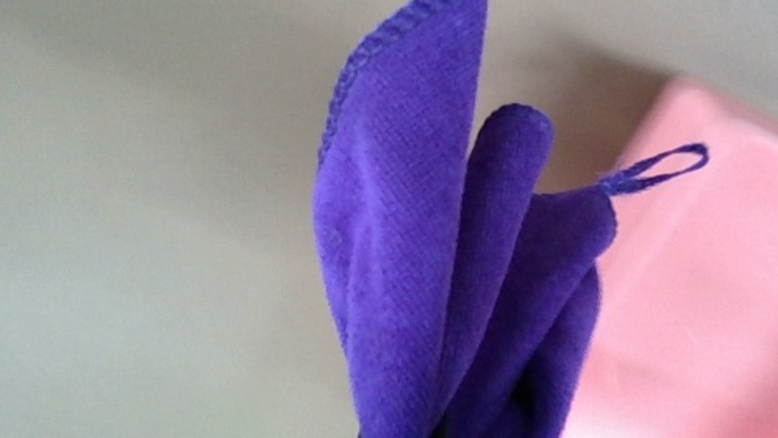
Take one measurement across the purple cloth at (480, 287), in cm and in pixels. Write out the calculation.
Actual size ≈ 8.3 cm
Endpoints: (314, 218), (590, 333)
Size in the image = sqrt((590 - 314)^2 + (333 - 218)^2) = 299 px
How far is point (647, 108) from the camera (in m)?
0.348
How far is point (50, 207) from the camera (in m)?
0.424
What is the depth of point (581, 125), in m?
0.356
